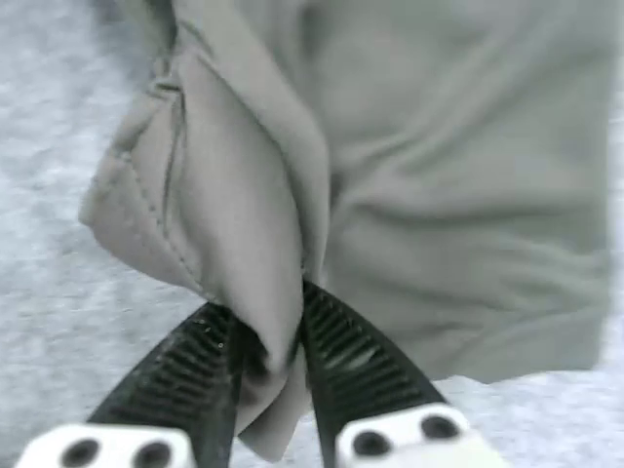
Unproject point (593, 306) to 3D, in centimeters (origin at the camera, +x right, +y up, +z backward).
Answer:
(11.8, -3.2, -18.3)

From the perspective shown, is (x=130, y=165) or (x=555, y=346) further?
(x=555, y=346)

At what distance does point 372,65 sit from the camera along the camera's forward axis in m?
0.137

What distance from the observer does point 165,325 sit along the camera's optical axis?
0.171 meters

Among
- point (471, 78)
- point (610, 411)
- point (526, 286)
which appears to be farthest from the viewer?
point (610, 411)

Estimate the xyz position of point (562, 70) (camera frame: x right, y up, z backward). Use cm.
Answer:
(8.3, 5.1, -14.4)

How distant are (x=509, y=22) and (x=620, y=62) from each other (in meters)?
0.042

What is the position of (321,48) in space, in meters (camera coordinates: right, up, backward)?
(0.004, 0.054, -0.133)

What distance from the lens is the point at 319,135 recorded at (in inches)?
5.42

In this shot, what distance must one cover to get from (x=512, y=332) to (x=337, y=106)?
0.385 ft

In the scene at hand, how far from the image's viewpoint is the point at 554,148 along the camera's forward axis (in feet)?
0.506

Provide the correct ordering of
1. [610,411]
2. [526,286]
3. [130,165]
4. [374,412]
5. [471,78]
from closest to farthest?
[374,412], [130,165], [471,78], [526,286], [610,411]

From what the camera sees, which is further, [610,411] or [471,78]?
[610,411]

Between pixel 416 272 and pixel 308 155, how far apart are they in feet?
0.209

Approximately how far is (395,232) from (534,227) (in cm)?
5.3

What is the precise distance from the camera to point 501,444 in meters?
0.232

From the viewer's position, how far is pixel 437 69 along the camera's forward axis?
0.461 feet

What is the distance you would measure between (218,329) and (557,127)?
130 mm

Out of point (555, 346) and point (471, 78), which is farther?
point (555, 346)

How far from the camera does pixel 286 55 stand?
0.131 m

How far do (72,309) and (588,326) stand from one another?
206 mm

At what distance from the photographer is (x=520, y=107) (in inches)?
5.84

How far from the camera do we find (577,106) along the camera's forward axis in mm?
149
